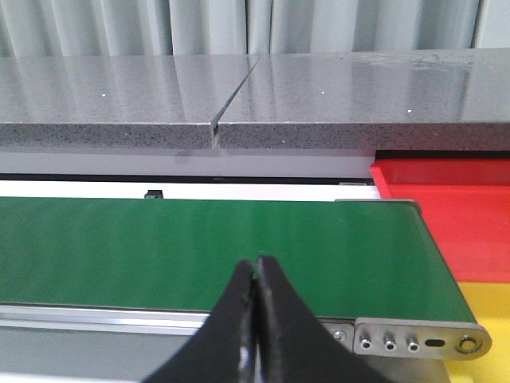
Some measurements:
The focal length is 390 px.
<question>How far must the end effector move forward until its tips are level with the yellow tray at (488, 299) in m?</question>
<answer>Approximately 0.180 m.</answer>
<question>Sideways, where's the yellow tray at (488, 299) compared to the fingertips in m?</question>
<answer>0.193 m to the right.</answer>
